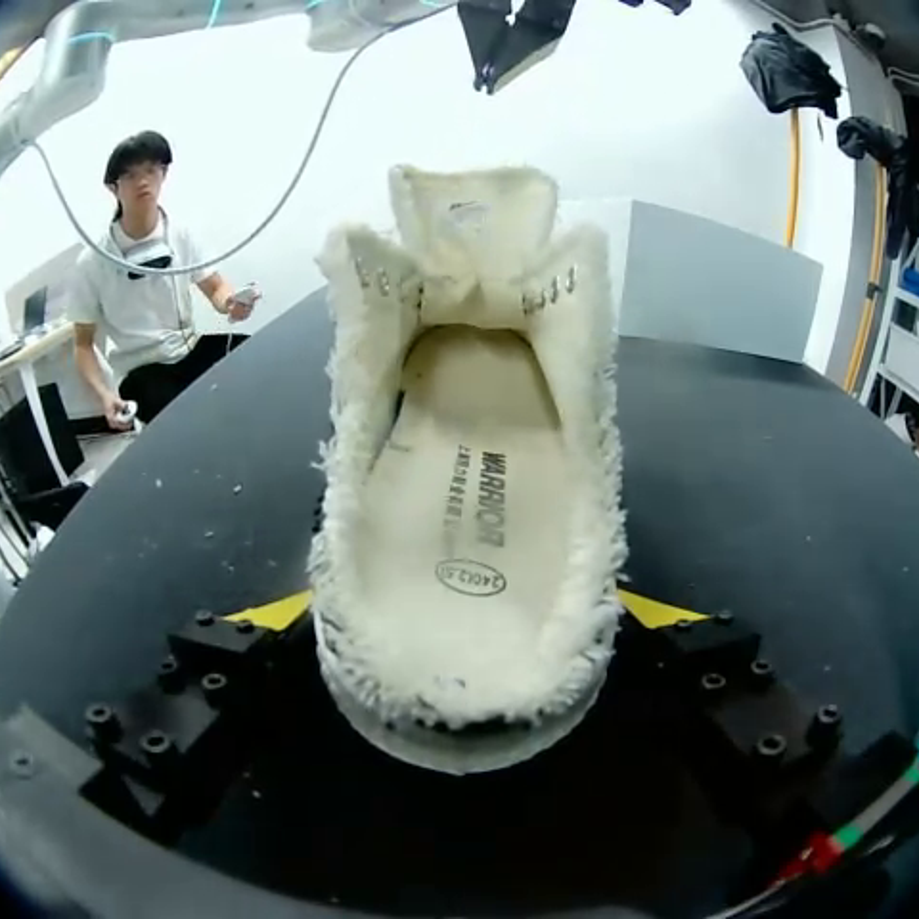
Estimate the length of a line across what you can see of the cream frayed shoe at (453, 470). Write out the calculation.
Actual span ≈ 7.0 cm
Opposite edges: (326, 470), (619, 470)
Apparent span = 619 - 326 = 293 px
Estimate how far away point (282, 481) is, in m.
0.167
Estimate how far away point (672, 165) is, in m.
1.112
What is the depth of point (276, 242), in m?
1.158
